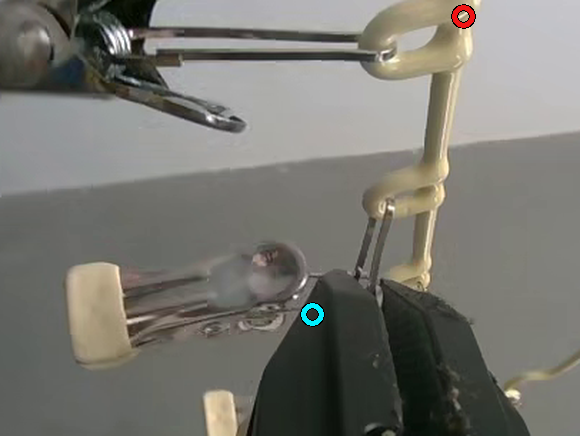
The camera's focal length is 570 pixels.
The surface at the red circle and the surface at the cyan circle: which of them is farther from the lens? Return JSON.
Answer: {"result": "surface at the red circle"}
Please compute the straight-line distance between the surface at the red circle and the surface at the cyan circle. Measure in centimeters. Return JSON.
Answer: {"result_cm": 7.3}
